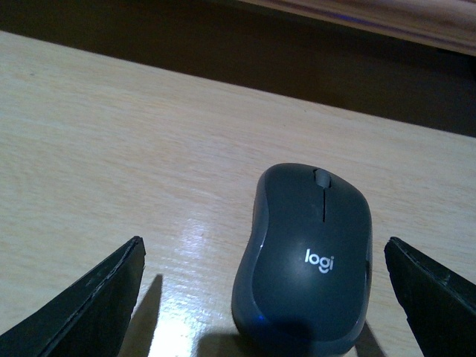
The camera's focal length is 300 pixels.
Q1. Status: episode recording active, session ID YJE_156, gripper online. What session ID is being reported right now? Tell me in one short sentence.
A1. The session ID is YJE_156.

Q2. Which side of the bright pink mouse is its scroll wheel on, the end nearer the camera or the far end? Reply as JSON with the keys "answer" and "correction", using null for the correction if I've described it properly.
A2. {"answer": "the far end", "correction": "the mouse is dark, nearly black, not bright pink"}

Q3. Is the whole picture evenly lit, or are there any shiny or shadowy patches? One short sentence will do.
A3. The lighting is uneven, with a bright glare on the wood at the lower left and dark shadows near the gripper.

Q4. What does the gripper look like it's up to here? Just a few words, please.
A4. Probably picking up a computer mouse

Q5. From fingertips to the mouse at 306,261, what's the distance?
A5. The mouse at 306,261 sits 19 millimetres from the gripper's fingertips.

